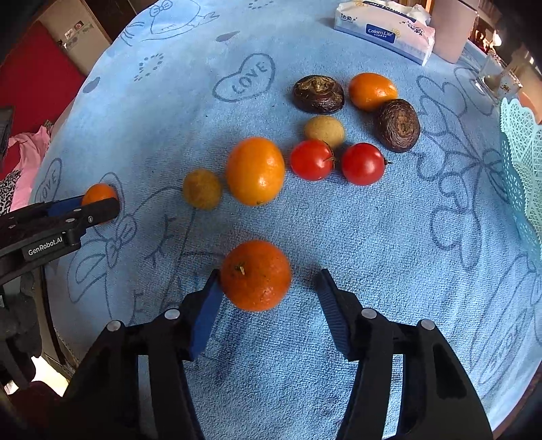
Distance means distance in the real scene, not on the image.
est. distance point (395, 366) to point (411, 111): 17.7 cm
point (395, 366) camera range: 9.5 cm
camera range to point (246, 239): 13.3 cm
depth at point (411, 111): 10.7 cm
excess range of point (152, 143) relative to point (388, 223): 4.9 cm
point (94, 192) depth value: 13.8 cm
